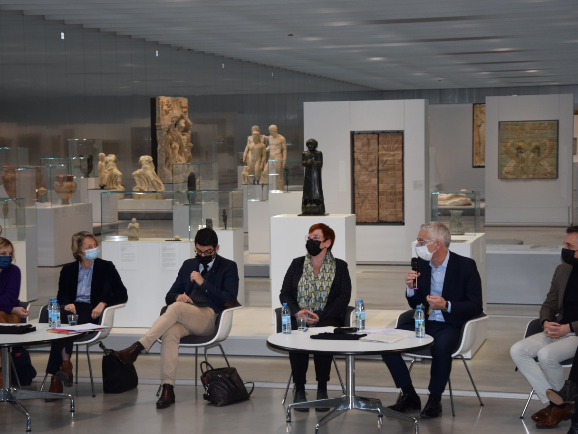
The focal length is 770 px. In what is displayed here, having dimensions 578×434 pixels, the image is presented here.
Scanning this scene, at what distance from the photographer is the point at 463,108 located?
2384 centimetres

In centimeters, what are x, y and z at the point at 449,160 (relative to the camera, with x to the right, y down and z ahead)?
(512, -180, 2454)

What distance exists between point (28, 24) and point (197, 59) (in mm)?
6616

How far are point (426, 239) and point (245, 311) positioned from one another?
3.34m

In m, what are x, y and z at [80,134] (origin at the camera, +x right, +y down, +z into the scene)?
(-4.16, -1.65, 15.31)

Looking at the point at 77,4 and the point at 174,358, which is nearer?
the point at 174,358

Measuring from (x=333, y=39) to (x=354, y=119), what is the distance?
5.03 m

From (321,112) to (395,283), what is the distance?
3052 millimetres

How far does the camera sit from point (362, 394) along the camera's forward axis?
5495 millimetres

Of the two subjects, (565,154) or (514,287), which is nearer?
(514,287)

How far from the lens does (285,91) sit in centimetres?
2495

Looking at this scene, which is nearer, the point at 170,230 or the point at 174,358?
the point at 174,358

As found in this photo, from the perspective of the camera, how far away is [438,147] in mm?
24730

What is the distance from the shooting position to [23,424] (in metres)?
4.98

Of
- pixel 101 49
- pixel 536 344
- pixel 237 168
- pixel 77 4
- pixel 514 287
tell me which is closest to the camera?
pixel 536 344

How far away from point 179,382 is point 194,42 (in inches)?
490

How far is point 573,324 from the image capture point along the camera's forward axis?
4807 millimetres

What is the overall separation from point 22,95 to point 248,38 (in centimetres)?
498

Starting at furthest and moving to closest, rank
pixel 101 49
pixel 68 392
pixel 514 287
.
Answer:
pixel 101 49
pixel 514 287
pixel 68 392

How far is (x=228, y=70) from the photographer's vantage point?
21.1 metres

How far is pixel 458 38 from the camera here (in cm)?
1571

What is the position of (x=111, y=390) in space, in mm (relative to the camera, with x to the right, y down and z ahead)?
(-1307, 1283, 5661)

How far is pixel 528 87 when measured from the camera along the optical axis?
30.0 meters
